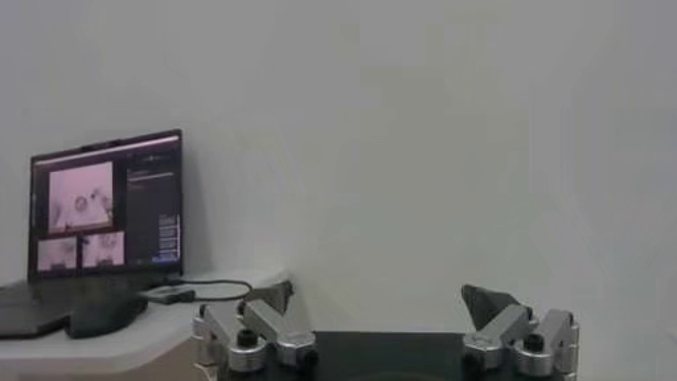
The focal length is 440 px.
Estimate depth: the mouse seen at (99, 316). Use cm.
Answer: 45.6
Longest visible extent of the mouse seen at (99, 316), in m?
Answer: 0.084
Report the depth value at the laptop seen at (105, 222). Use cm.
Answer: 75.5
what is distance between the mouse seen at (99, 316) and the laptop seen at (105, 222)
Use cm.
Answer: 35.3
